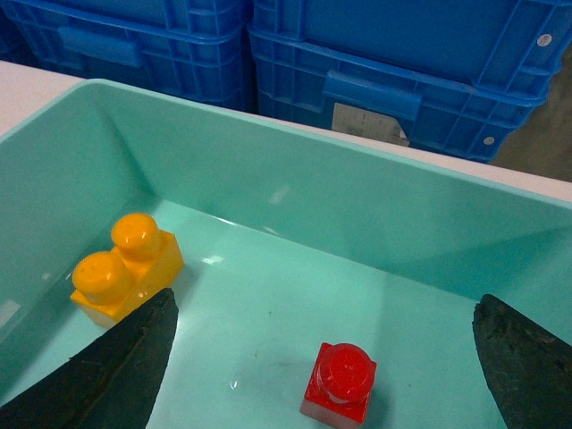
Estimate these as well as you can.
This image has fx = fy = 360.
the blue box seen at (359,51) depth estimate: 369 mm.
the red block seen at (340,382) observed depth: 166 mm.
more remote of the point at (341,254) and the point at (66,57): The point at (66,57).
